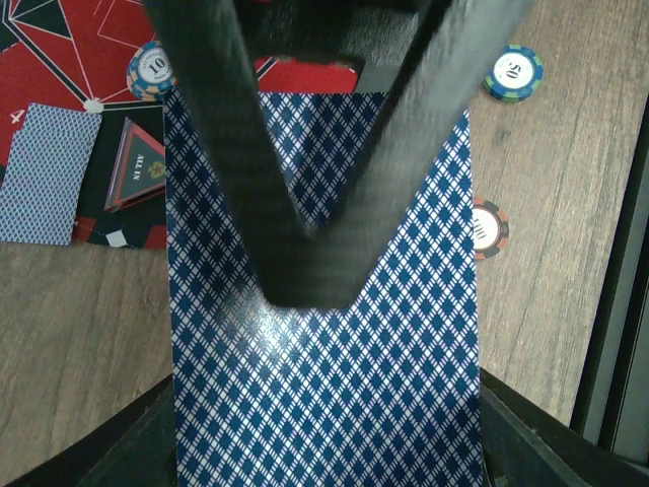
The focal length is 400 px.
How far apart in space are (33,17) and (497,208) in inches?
15.16

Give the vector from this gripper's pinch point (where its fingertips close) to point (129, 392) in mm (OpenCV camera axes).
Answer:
(-137, 65, 175)

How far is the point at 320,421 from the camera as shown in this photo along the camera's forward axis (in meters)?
0.08

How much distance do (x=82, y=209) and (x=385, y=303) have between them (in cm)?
28.7

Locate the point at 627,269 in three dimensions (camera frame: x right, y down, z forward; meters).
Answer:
(0.195, 0.015, 0.256)

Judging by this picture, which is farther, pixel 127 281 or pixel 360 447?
pixel 127 281

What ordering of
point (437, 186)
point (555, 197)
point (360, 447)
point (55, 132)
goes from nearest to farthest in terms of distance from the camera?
1. point (360, 447)
2. point (437, 186)
3. point (555, 197)
4. point (55, 132)

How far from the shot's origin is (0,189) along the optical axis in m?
0.29

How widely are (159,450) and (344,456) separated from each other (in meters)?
0.03

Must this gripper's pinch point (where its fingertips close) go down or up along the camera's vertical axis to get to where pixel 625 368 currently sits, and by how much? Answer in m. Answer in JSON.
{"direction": "down", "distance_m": 0.042}

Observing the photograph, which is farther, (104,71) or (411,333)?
(104,71)

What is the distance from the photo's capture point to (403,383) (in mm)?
78

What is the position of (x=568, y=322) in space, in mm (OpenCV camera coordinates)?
(155, 49, 255)

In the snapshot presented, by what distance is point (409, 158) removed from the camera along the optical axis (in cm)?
5.8

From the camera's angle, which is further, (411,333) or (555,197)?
(555,197)

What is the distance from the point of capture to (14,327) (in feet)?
0.93

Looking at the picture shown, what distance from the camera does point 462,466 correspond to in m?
0.08

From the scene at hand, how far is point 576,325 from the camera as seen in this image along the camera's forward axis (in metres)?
0.25

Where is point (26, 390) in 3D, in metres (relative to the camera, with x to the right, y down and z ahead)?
(-0.212, 0.101, 0.276)

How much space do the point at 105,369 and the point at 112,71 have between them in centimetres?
22.3

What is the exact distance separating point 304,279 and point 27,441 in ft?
1.04

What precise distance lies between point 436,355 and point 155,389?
2.18 inches

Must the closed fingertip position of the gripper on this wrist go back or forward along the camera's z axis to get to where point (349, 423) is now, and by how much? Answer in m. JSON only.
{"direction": "back", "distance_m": 0.017}

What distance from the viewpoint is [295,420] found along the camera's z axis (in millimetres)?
66

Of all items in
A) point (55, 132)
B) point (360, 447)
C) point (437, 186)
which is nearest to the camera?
point (360, 447)

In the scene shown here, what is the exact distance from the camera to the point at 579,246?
0.26 metres

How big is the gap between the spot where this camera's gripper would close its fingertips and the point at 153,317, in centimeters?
21.9
